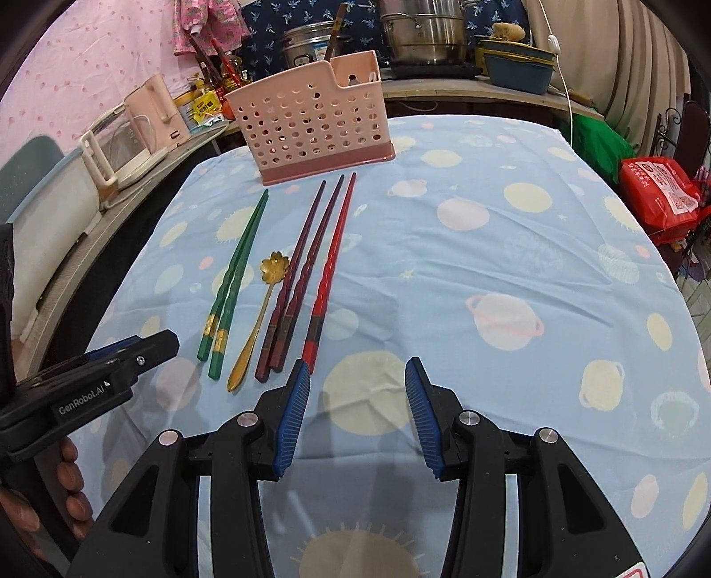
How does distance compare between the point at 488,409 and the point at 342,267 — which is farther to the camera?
the point at 342,267

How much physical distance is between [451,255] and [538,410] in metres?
0.125

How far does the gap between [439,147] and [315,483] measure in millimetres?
383

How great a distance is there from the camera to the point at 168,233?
343 millimetres

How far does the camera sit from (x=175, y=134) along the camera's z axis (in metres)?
0.543

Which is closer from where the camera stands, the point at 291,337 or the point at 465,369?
the point at 465,369

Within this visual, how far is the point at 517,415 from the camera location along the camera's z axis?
11.9 cm

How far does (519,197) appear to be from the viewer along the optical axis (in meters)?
0.226

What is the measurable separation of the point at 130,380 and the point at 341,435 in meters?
0.126

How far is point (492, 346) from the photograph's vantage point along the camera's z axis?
14.7 cm

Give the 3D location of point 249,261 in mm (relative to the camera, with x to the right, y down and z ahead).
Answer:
(-102, -35, 244)

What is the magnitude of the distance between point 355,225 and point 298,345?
122mm

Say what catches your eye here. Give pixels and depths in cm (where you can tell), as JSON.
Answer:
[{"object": "red chopstick", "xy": [321, 297], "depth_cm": 19.4}, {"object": "green chopsticks", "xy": [231, 284], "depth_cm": 22.8}, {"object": "red bag", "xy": [662, 195]}]

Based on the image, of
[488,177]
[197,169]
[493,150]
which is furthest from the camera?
[197,169]

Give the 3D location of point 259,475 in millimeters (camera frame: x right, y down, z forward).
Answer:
(-28, 50, 63)

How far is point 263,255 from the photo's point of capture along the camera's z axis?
24.4 cm

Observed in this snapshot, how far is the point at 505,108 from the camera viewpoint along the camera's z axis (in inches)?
21.19

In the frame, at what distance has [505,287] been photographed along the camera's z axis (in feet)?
0.554
